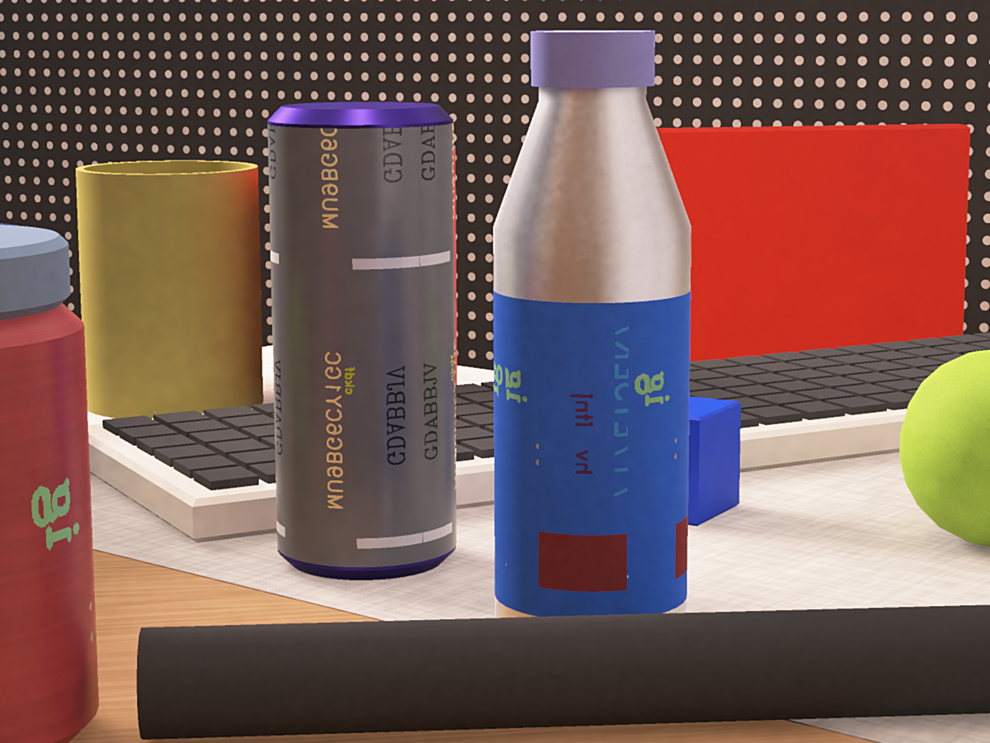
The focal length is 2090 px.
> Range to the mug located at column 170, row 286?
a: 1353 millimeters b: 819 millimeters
b: 819 millimeters
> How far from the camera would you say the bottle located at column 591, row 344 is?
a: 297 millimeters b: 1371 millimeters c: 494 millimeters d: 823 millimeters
c: 494 millimeters
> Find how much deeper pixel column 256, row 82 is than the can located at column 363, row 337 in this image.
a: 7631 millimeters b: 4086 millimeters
b: 4086 millimeters
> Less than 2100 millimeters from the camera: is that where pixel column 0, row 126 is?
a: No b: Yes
a: No
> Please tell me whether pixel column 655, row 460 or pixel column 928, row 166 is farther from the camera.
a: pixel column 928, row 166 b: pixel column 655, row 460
a: pixel column 928, row 166
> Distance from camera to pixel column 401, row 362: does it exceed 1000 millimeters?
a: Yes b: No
b: No
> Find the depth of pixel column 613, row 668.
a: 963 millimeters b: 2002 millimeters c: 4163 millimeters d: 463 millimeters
d: 463 millimeters
